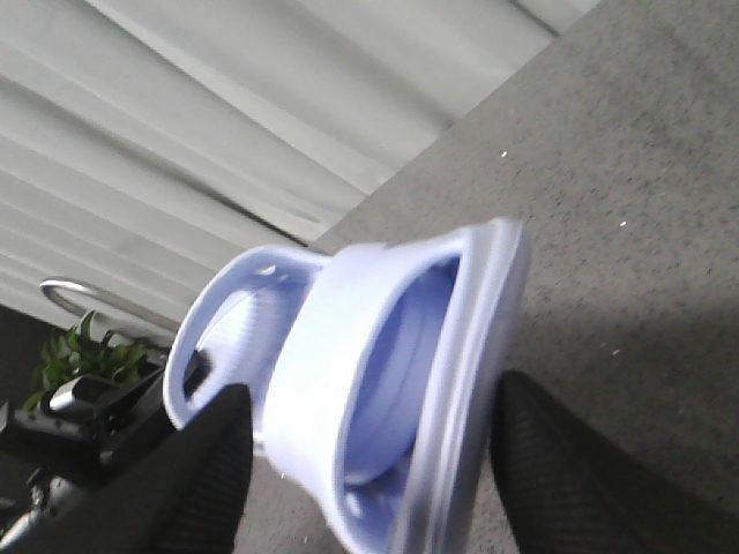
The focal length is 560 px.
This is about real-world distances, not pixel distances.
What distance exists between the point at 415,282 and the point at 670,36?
15.13 inches

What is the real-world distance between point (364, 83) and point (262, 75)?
0.12 meters

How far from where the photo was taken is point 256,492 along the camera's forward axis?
27.32 inches

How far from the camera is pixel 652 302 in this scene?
1.046 feet

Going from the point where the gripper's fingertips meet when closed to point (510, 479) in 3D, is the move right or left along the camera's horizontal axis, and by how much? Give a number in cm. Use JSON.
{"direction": "right", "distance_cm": 2.4}

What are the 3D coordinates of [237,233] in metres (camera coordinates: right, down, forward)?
(-0.258, -0.060, 1.068)

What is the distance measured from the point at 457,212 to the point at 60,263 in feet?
3.79

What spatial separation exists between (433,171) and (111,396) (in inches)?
17.68

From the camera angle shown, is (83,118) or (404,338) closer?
(404,338)

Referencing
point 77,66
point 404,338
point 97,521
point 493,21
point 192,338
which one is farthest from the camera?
point 77,66

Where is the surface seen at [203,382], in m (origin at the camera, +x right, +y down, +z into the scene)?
(-0.102, 0.071, 0.341)

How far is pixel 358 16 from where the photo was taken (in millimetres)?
631

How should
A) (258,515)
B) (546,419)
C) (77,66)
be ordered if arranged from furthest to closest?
(77,66), (258,515), (546,419)

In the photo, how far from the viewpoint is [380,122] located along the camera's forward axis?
2.399ft

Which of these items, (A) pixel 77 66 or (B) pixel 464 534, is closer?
(B) pixel 464 534

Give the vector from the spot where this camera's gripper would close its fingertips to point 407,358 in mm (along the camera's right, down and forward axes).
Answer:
(8, -8, 26)

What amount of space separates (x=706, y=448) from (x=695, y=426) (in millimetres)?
12

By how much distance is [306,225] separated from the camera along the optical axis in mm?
993

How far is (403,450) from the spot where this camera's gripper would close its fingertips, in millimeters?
28

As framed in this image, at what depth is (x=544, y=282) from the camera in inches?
16.12

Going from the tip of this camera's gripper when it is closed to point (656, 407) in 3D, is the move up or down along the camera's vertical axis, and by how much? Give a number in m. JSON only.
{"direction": "down", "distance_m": 0.040}

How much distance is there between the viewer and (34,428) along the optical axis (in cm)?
32.3

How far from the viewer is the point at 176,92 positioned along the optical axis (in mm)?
773

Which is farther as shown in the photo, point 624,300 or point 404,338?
point 624,300

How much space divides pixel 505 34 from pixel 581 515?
0.59m

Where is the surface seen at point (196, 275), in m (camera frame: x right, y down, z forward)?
(-0.391, 0.022, 1.254)

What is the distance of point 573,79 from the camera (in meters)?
0.51
